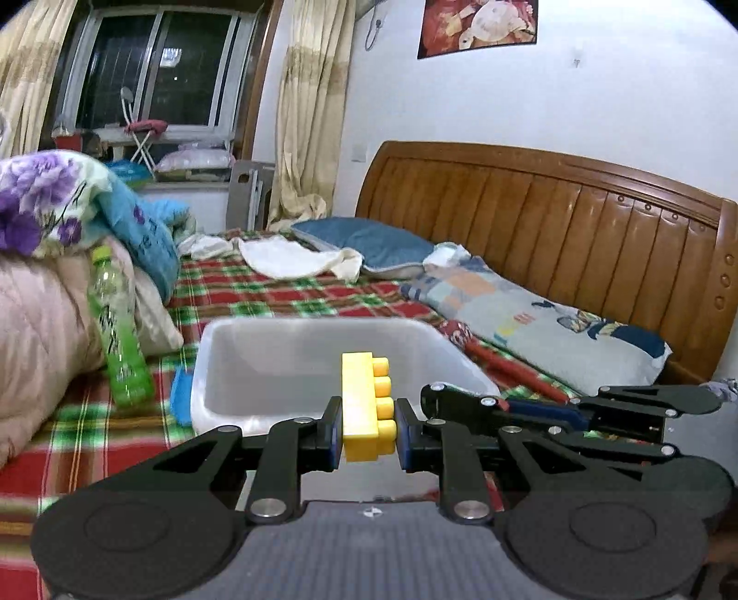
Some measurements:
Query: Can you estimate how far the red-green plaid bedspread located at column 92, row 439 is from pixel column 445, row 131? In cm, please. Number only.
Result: 162.0
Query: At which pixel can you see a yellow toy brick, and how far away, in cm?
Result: column 367, row 406, 14.0 centimetres
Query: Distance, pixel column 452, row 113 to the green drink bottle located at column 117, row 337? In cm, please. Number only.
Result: 153.7
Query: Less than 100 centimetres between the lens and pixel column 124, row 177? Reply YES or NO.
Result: NO
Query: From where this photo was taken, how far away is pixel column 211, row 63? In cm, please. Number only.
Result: 185.6
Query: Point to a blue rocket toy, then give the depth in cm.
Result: not in the image
